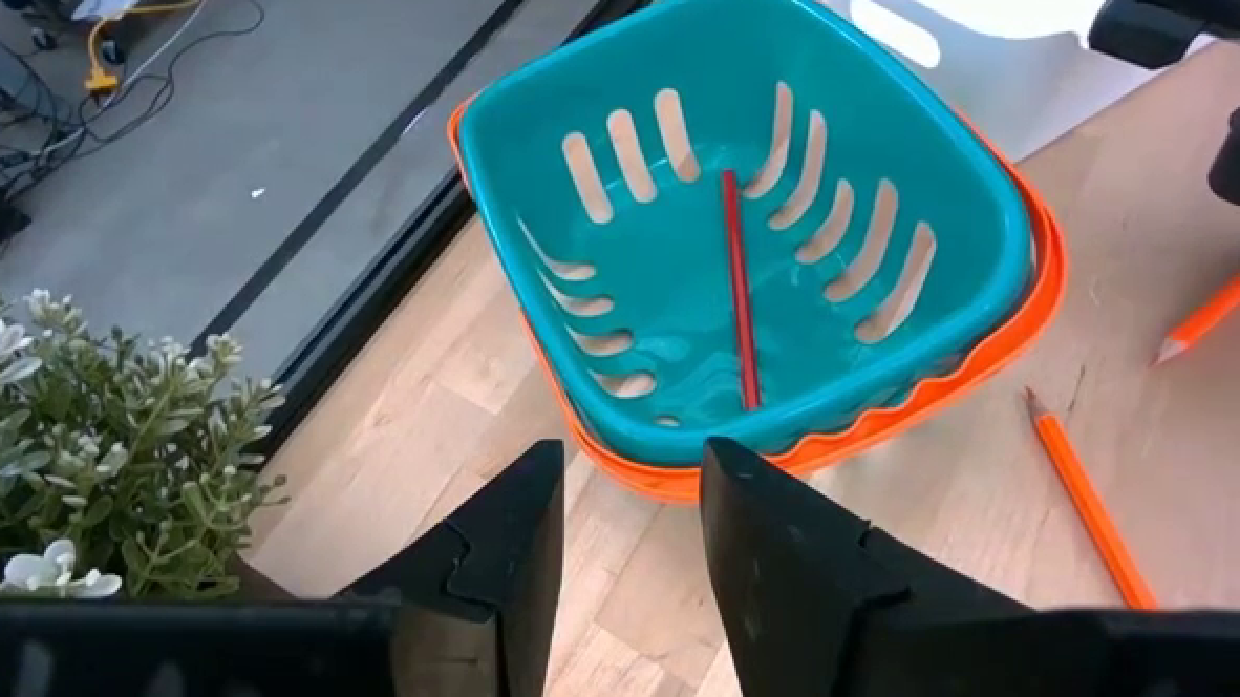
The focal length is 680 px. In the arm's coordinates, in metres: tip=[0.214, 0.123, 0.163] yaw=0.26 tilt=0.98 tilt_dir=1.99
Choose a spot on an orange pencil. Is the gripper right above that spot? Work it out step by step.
Orange pencil: at (1117, 557)
Where the gripper would land: (719, 674)
Offset right in the picture ~ 0.141 m
Offset up in the picture ~ 0.030 m
Picture right, in the arm's axes = (cos(yaw), sin(yaw)) = (cos(0.26), sin(0.26)) = (0.966, 0.257)
Picture up, in the arm's axes = (-sin(yaw), cos(yaw)) = (-0.257, 0.966)
Move = offset right * picture right + offset up * picture up = 0.141 * (0.966, 0.257) + 0.030 * (-0.257, 0.966) = (0.128, 0.065) m
Goal = tip + move = (0.214, 0.123) + (0.128, 0.065) = (0.342, 0.188) m
Distance to move = sqrt(0.128**2 + 0.065**2) = 0.144 m
Lined up (within 0.02 m)? 0.144 >= 0.02, so no
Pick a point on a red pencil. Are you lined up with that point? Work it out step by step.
Red pencil: at (729, 177)
Where the gripper would land: (719, 674)
Offset right in the picture ~ 0.037 m
Offset up in the picture ~ 0.245 m
Picture right, in the arm's axes = (cos(yaw), sin(yaw)) = (cos(0.26), sin(0.26)) = (0.966, 0.257)
Picture up, in the arm's axes = (-sin(yaw), cos(yaw)) = (-0.257, 0.966)
Move = offset right * picture right + offset up * picture up = 0.037 * (0.966, 0.257) + 0.245 * (-0.257, 0.966) = (-0.027, 0.246) m
Goal = tip + move = (0.214, 0.123) + (-0.027, 0.246) = (0.187, 0.369) m
Distance to move = sqrt((-0.027)**2 + 0.246**2) = 0.247 m
Lined up (within 0.02 m)? 0.247 >= 0.02, so no
